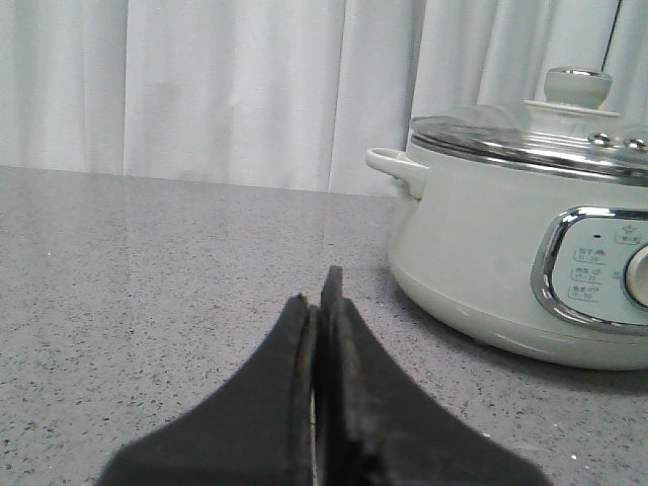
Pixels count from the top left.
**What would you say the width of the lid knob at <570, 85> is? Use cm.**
around 2.6 centimetres

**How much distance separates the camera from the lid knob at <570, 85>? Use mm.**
around 367 millimetres

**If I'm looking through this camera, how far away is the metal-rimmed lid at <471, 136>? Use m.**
around 0.332 metres

